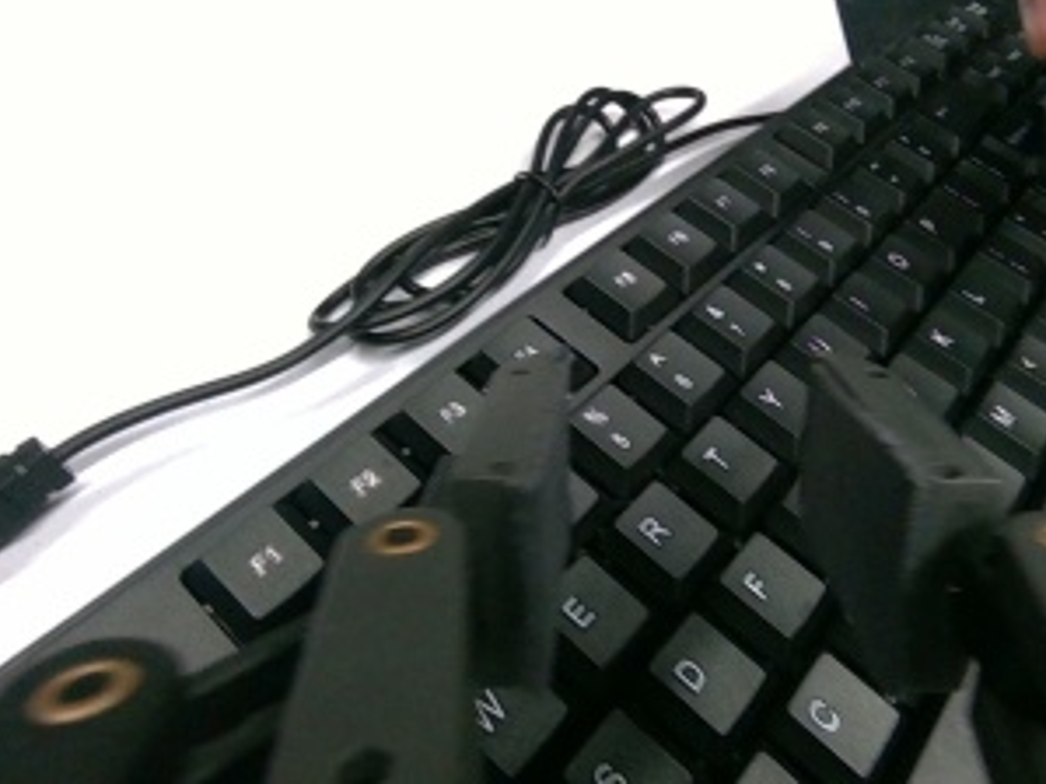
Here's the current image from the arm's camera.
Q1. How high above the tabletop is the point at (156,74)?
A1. about 0.0 centimetres

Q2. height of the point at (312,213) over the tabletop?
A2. about 0.0 centimetres

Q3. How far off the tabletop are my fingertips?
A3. about 4.4 centimetres

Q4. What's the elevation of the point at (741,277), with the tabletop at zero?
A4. about 1.9 centimetres

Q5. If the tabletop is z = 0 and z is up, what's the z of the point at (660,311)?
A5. about 1.8 centimetres

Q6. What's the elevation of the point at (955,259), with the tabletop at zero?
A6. about 1.7 centimetres

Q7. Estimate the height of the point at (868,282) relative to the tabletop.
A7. about 2.0 centimetres

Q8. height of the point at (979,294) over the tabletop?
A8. about 1.9 centimetres

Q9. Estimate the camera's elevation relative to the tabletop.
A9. about 13.5 centimetres

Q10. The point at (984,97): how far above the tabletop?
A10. about 2.0 centimetres

